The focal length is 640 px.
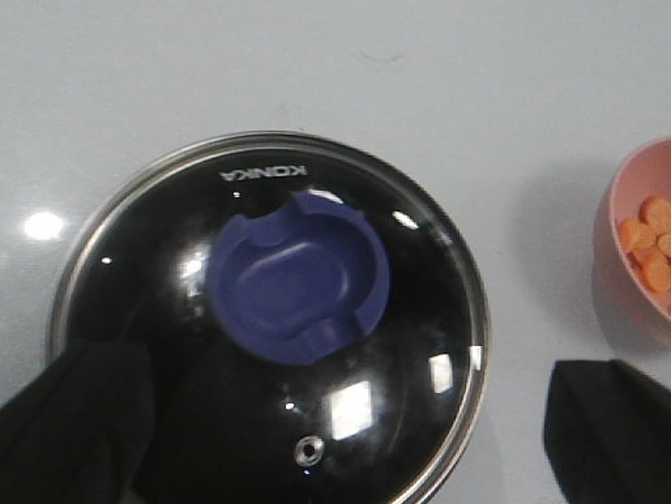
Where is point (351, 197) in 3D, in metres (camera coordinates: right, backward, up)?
(0.007, -0.286, 0.024)

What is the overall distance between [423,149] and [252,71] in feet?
0.396

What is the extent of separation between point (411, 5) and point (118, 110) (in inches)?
8.63

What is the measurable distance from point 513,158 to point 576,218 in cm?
5.5

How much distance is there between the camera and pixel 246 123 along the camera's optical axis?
395 millimetres

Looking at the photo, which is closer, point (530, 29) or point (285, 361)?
point (285, 361)

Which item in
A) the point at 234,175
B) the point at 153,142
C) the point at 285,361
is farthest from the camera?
the point at 153,142

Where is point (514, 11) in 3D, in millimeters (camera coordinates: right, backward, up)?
(134, -475, 180)

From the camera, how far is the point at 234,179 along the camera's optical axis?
0.914 feet

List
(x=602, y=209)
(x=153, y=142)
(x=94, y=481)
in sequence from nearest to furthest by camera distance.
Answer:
(x=94, y=481)
(x=602, y=209)
(x=153, y=142)

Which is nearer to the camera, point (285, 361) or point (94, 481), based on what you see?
point (94, 481)

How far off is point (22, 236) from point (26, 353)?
63 millimetres

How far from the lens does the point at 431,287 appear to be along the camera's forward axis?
0.279 m

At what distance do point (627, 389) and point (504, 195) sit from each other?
319 millimetres

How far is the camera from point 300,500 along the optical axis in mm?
228

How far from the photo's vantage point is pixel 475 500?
326 mm

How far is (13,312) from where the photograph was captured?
12.91 inches

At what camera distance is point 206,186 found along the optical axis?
10.87 inches

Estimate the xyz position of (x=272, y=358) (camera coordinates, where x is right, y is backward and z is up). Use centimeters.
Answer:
(-2.0, -20.3, -3.3)

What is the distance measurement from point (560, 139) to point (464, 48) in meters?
0.093

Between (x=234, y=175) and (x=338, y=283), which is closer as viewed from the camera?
(x=338, y=283)

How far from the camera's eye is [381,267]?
220 mm

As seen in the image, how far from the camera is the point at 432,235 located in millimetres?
282
